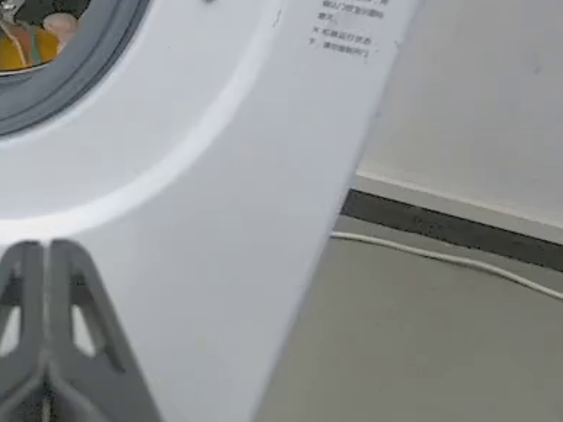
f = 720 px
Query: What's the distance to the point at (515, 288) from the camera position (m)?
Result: Approx. 1.045m.
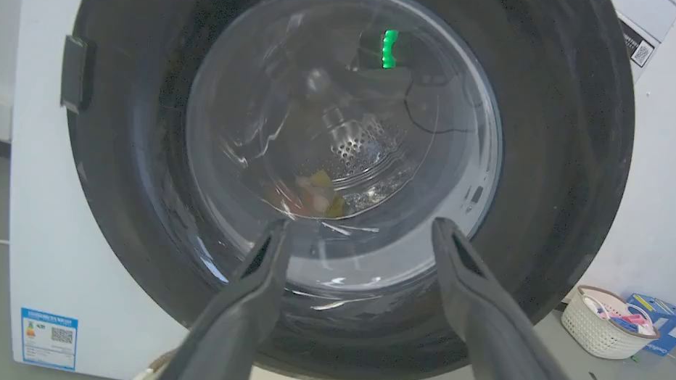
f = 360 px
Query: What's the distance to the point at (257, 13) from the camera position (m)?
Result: Approx. 0.342m.
